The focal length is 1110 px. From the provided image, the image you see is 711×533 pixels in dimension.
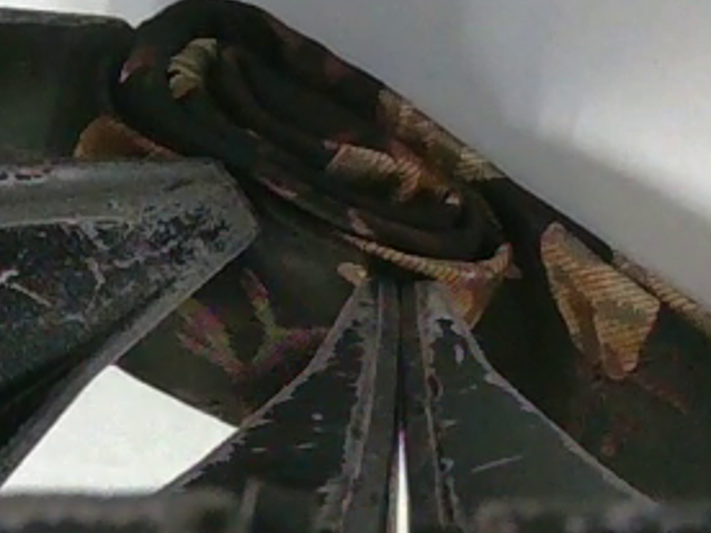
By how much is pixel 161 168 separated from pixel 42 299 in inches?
0.77

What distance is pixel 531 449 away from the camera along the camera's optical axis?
0.294ft

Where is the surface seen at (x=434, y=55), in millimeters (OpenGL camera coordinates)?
(11, 30, -156)

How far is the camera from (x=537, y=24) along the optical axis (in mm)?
147

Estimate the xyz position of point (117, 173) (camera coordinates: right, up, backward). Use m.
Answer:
(-0.026, 0.010, -0.122)

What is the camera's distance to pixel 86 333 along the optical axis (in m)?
0.128

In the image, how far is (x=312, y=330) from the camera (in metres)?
0.142

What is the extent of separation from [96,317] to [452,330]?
0.040m

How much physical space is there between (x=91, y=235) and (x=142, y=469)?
0.383 ft

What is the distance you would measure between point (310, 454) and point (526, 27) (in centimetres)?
8.0

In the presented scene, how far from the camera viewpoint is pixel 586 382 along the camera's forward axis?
154 millimetres

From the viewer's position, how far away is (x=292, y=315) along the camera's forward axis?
14.1 cm

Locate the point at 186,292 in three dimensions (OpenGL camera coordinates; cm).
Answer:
(-2.0, -0.3, -13.3)

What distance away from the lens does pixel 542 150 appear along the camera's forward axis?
0.507ft

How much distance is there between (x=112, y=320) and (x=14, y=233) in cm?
1.9

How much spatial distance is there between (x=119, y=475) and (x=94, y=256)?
0.392ft

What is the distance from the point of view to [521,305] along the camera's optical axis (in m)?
0.154

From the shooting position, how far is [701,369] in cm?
14.9
